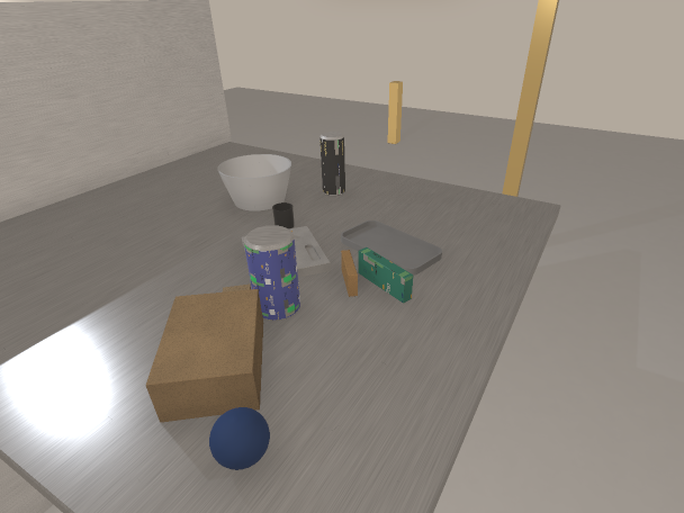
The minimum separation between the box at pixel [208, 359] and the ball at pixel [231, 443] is 26 mm.
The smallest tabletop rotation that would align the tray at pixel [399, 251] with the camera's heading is 43°.
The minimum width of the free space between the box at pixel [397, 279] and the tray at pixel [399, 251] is 35 mm.
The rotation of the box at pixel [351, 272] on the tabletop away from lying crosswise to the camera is 82°.
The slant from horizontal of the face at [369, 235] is 0°.
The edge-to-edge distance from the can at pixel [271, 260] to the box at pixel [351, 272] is 74 mm.
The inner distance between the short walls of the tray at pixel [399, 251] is 174 mm.
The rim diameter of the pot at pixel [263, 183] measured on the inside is 150 mm.
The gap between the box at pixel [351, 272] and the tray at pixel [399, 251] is 54 mm.
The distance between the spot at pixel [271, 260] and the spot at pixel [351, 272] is 136 mm.
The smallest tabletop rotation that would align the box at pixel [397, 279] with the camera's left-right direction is 53°.
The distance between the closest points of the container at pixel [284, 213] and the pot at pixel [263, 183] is 56 mm.
